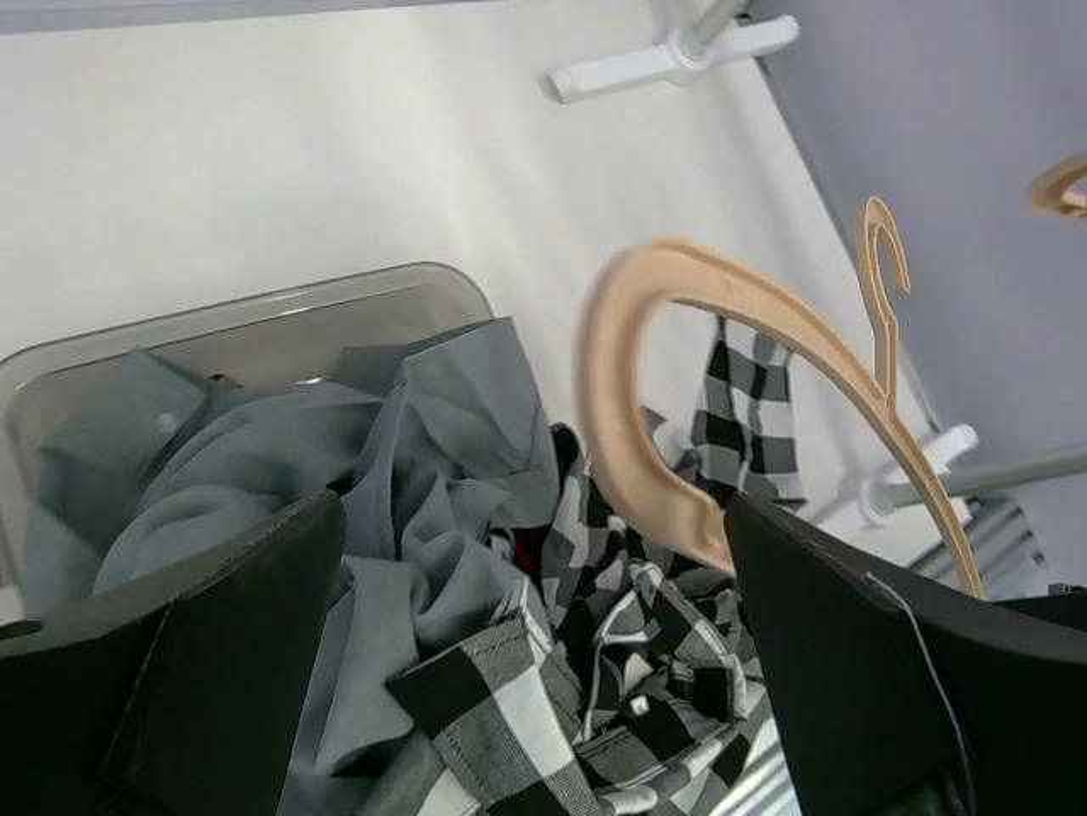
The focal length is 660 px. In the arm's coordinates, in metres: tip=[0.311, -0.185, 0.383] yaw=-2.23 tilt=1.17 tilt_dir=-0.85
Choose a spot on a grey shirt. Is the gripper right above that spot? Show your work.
Grey shirt: at (425, 459)
Spot straight below the gripper: (388, 545)
Offset right in the picture ≈ 0.033 m
Offset up in the picture ≈ 0.054 m
Picture right, in the arm's axes = (cos(yaw), sin(yaw)) = (cos(-2.23), sin(-2.23)) = (-0.612, -0.790)
Picture up, in the arm's axes = (-sin(yaw), cos(yaw)) = (0.790, -0.612)
Move = offset right × picture right + offset up × picture up = 0.033 × (-0.612, -0.790) + 0.054 × (0.790, -0.612) = (0.022, -0.059) m
Goal = tip + move = (0.311, -0.185) + (0.022, -0.059) = (0.333, -0.244) m
Distance to move = √(0.022² + (-0.059)²) = 0.063 m
Lined up (within 0.02 m)? 0.063 ≥ 0.02, so no
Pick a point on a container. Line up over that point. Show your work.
Container: at (238, 323)
Spot straight below the gripper: (388, 545)
Offset right in the picture ≈ -0.079 m
Offset up in the picture ≈ 0.146 m
Picture right, in the arm's axes = (cos(yaw), sin(yaw)) = (cos(-2.23), sin(-2.23)) = (-0.612, -0.790)
Picture up, in the arm's axes = (-sin(yaw), cos(yaw)) = (0.790, -0.612)
Move = offset right × picture right + offset up × picture up = -0.079 × (-0.612, -0.790) + 0.146 × (0.790, -0.612) = (0.164, -0.027) m
Goal = tip + move = (0.311, -0.185) + (0.164, -0.027) = (0.475, -0.212) m
Distance to move = √(0.164² + (-0.027)²) = 0.166 m
Lined up before the move (within 0.02 m)? 0.166 ≥ 0.02, so no
